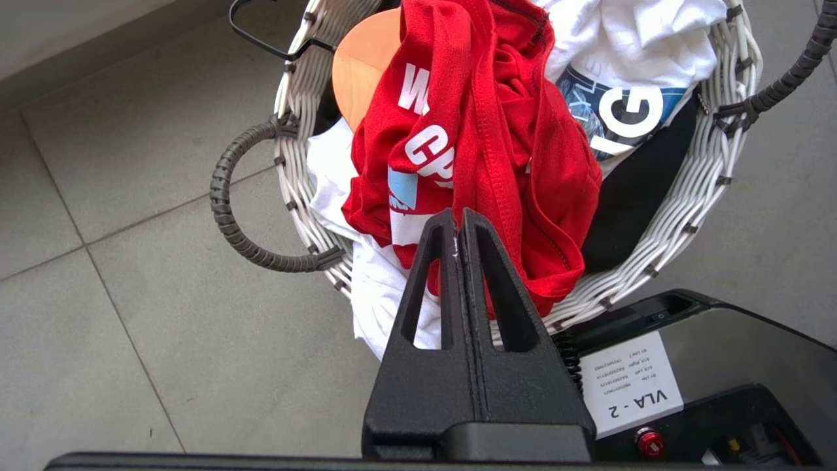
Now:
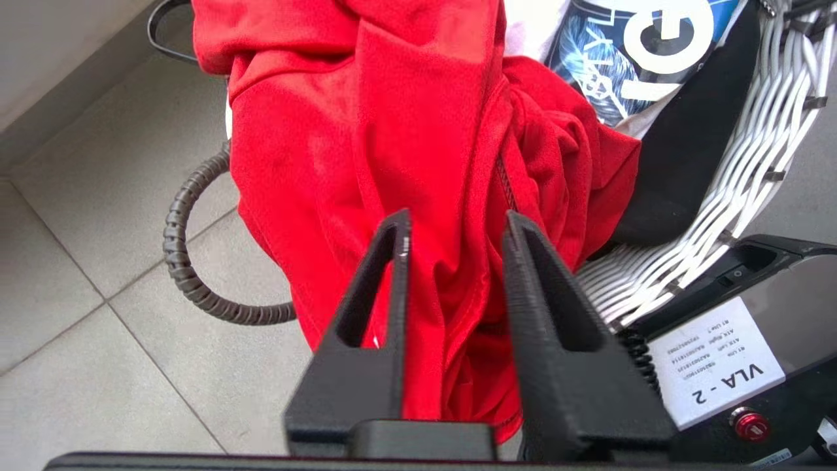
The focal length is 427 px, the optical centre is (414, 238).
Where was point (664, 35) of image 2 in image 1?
[628, 109]
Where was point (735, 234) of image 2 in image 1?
[656, 268]
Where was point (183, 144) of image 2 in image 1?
[200, 114]
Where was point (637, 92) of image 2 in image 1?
[601, 145]
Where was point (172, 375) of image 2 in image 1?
[132, 330]
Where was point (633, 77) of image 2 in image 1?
[601, 134]
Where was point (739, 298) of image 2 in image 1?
[657, 332]
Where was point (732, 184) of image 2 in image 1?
[661, 232]
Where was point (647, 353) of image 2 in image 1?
[578, 363]
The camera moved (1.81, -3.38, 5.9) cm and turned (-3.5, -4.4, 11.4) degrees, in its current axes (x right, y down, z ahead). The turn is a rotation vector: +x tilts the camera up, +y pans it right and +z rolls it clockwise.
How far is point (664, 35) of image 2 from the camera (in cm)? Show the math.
Match in image 1: (628, 109)
Lens distortion: small
Without the rotation = (628, 109) rotated by (3.5, 4.4, -11.4) degrees = (641, 28)
Disparity in x = 641 - 664 = -23 px
Pixels from centre = 641 - 414 = 227 px
Depth = (focal length × move right - pixels from centre × move ahead) / disparity = (427 × 1.81 - 227 × 5.9) / (-23) = (772.87 - 1339.3) / (-23) = -566.43 / (-23) = 24.6 cm
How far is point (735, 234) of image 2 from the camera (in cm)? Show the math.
Match in image 1: (656, 268)
Lens distortion: small
Without the rotation = (656, 268) rotated by (3.5, 4.4, -11.4) degrees = (700, 189)
Disparity in y = 189 - 234 = -45 px
Pixels from centre = 189 - 238 = -49 px
Depth = (focal length × move down - pixels from centre × move ahead) / disparity = (427 × (-3.38) - (-49) × 5.9) / (-45) = (-1443.26 - (-289.1)) / (-45) = -1154.16 / (-45) = 25.6 cm
